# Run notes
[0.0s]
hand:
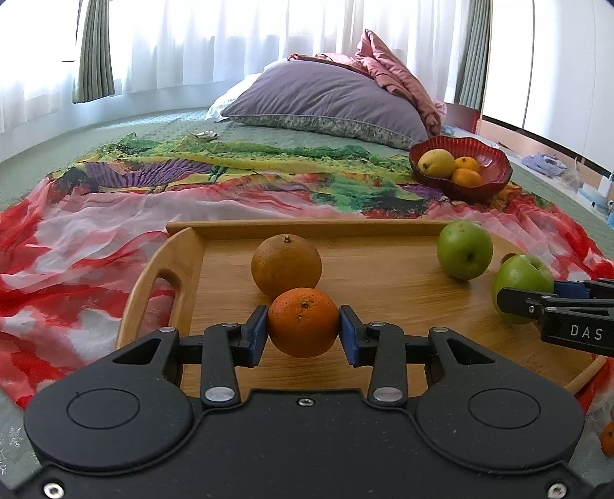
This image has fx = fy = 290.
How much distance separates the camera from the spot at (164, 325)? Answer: 7.0 inches
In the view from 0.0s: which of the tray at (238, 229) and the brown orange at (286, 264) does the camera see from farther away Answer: the tray
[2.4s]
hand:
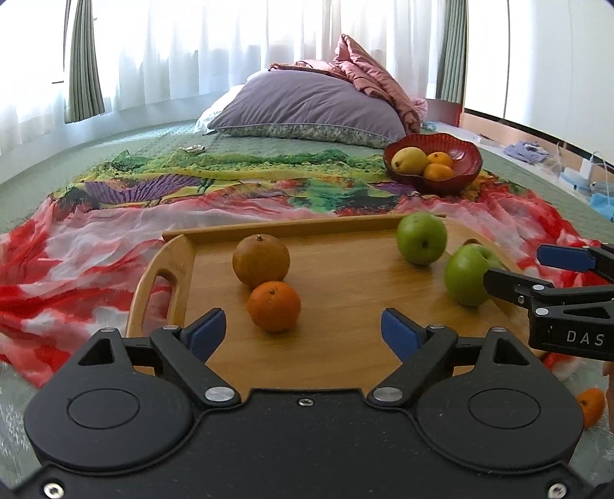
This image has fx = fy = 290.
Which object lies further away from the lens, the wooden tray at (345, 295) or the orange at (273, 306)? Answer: the wooden tray
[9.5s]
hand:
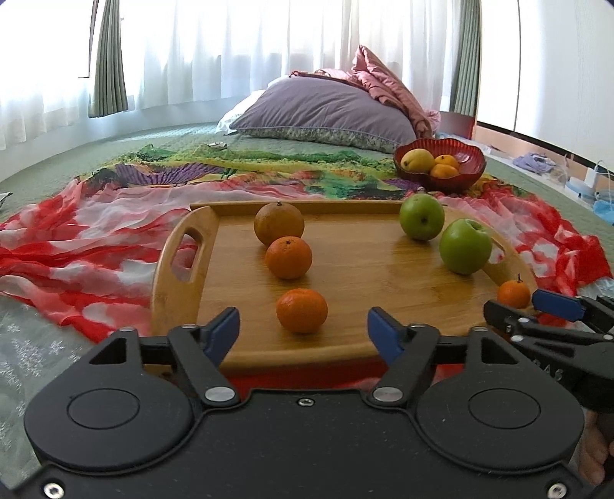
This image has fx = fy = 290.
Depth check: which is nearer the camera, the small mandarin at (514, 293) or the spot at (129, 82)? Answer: the small mandarin at (514, 293)
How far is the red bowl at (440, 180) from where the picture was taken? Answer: 20.1 inches
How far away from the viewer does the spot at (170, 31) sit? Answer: 45.8 inches
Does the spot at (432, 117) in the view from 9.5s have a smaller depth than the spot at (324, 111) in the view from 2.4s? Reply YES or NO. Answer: NO
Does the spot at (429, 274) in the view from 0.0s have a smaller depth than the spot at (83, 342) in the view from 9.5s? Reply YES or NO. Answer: NO
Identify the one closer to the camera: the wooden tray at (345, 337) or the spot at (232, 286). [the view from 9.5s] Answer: the wooden tray at (345, 337)
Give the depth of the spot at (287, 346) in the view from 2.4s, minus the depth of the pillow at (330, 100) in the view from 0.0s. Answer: -23.2 inches
